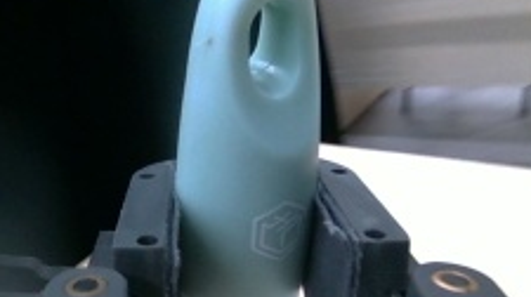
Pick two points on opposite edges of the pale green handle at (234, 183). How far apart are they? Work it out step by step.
Physical size ≈ 2.3 cm
Edges: (178, 180), (312, 189)
Size in pixels = sqrt((312 - 178)^2 + (189 - 180)^2) = 134 px
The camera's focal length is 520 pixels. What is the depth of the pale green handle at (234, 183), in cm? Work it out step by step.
Depth = focal length * physical size / size in pixels = 520 * 2.3 / 134 = 8.9 cm
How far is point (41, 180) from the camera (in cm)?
147.1
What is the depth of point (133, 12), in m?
1.575
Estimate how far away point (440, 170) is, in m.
0.511
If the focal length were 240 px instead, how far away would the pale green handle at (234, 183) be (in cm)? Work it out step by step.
Depth = focal length * physical size / size in pixels = 240 * 2.3 / 134 = 4.1 cm
